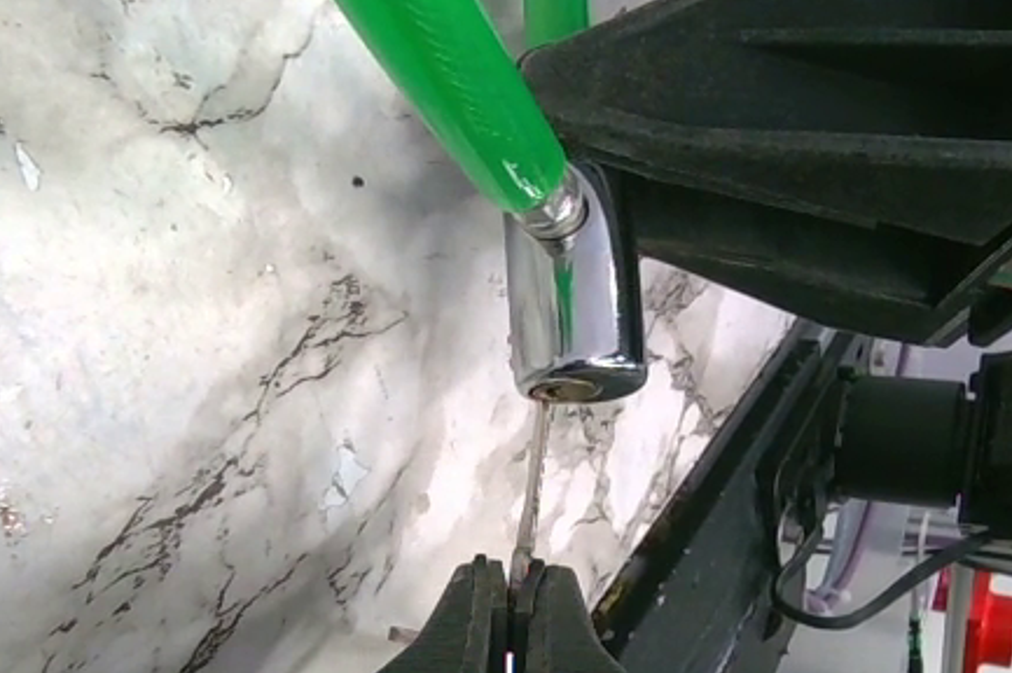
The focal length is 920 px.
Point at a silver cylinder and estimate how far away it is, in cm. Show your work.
Location: (571, 283)
Endpoints: (508, 289), (636, 279)
Span in pixels = sqrt((636 - 508)^2 + (289 - 279)^2) = 128 px
Actual span ≈ 2.0 cm
Distance = focal length * actual span / span in pixels = 920 * 2.0 / 128 = 14.4 cm
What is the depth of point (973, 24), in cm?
14.9
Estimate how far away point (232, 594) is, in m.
0.140
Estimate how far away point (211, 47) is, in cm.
12.4
